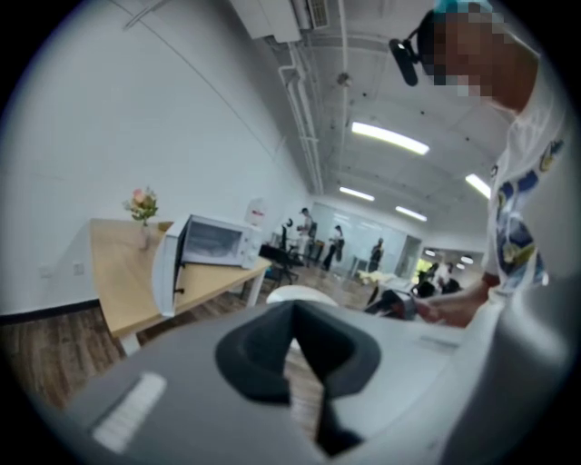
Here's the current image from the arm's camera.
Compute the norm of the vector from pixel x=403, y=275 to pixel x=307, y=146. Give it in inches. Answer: Just about 226.1 in.
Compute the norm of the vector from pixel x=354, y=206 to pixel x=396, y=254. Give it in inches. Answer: Just about 99.2 in.
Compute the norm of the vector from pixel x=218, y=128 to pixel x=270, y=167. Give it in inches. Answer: Just about 52.5 in.
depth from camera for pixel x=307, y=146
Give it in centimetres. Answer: I'd say 267.7 cm.
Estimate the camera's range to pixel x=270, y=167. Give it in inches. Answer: Roughly 96.0 in from the viewpoint.
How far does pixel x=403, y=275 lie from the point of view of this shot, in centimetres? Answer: It's about 445.2 cm away.
